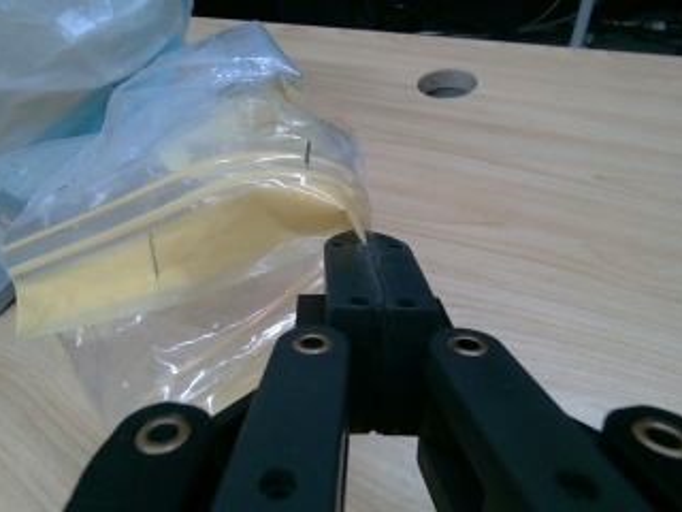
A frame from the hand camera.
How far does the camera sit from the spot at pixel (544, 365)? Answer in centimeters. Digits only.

21.8

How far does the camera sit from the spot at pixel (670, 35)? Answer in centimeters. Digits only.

165.6

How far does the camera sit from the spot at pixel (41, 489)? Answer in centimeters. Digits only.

20.6

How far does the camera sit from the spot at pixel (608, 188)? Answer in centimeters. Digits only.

29.0

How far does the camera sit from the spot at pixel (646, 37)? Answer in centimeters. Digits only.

166.3

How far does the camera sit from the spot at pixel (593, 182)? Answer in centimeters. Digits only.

29.5

